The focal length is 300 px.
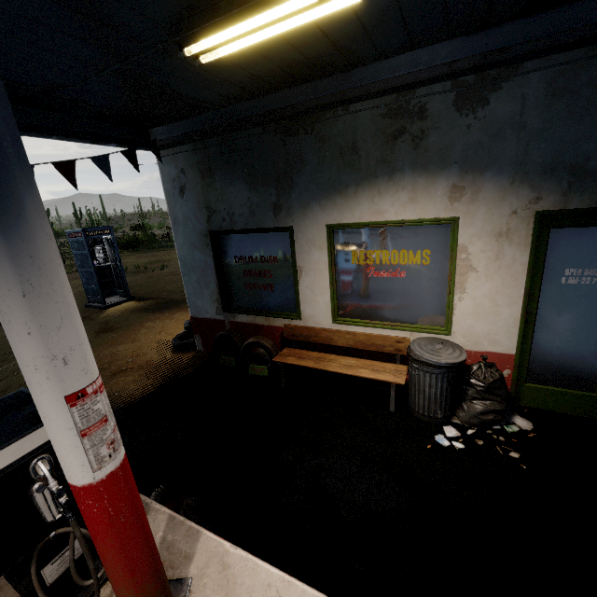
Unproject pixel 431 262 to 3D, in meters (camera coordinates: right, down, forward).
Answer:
(1.78, -0.48, 3.99)

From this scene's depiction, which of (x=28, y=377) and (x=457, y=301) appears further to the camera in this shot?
(x=457, y=301)

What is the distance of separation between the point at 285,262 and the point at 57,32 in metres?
3.48

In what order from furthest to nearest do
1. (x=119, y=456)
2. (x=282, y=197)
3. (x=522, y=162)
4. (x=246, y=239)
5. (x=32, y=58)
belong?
1. (x=246, y=239)
2. (x=282, y=197)
3. (x=522, y=162)
4. (x=32, y=58)
5. (x=119, y=456)

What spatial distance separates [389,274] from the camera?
14.1 feet

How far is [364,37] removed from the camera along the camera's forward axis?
2836 mm

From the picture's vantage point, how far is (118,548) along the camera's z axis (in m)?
1.71

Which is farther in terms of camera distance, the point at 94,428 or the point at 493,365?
the point at 493,365

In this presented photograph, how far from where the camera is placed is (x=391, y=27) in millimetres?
2705

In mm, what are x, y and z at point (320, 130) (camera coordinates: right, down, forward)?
(297, -2285, 4051)

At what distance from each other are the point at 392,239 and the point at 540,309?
1.97 metres

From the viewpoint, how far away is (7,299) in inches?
48.9

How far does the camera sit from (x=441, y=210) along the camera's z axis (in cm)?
370

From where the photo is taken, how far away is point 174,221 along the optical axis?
5.79 metres

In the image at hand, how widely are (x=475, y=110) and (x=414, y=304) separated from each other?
7.79ft

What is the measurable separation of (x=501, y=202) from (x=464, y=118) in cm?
104

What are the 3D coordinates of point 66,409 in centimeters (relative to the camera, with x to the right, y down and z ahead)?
(-111, 53, 143)

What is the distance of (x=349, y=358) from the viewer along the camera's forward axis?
470 cm

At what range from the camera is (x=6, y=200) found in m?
1.17

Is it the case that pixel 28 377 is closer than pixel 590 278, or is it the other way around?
pixel 28 377

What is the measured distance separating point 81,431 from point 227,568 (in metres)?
1.77

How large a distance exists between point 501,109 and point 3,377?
31.2 feet

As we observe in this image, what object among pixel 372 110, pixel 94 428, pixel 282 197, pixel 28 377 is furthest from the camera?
pixel 282 197
